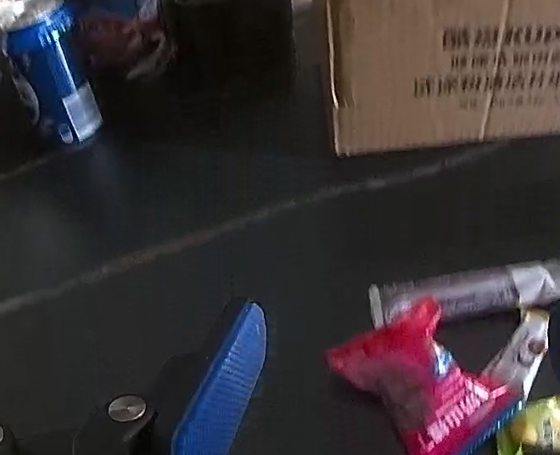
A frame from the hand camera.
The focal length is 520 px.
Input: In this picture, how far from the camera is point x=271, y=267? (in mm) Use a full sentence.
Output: In camera coordinates, point x=271, y=267 has a depth of 299 millimeters.
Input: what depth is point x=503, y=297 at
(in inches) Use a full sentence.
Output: Relative to the camera, point x=503, y=297 sits at a depth of 9.7 inches.
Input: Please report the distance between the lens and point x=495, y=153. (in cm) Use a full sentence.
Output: From the lens, point x=495, y=153 is about 33.0 centimeters away.
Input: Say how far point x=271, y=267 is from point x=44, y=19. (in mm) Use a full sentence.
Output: Taking depth into account, point x=271, y=267 and point x=44, y=19 are 232 millimeters apart.
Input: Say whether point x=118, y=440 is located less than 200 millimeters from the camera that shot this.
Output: Yes.
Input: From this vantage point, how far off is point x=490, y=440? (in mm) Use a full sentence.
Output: Point x=490, y=440 lies at roughly 214 millimeters from the camera.
